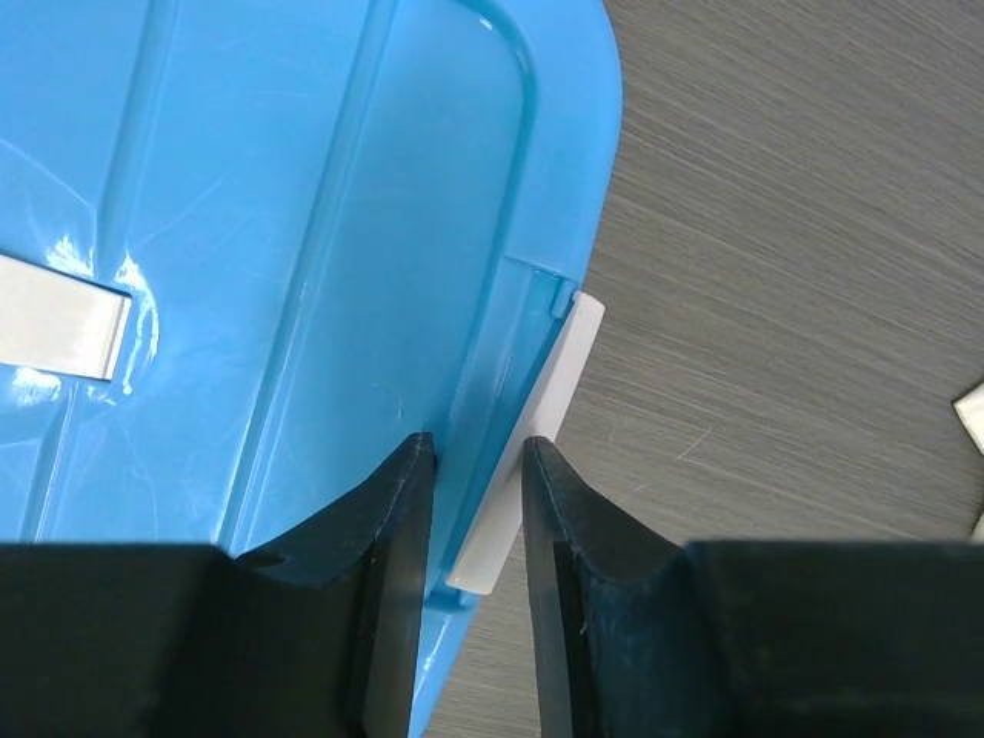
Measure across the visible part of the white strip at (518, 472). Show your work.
Physical size ≈ 7.9 cm
Opposite edges: (467, 590), (594, 300)
Apparent size = √((594 − 467)² + (590 − 300)²) = 317 px
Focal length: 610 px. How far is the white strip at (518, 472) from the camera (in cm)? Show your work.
Depth = focal length × physical size ÷ apparent size = 610 × 7.9 ÷ 317 = 15.2 cm
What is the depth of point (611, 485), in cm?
36.2
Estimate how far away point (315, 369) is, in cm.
14.3
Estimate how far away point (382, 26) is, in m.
0.14
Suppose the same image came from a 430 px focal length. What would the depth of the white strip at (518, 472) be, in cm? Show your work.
Depth = focal length × physical size ÷ apparent size = 430 × 7.9 ÷ 317 = 10.7 cm
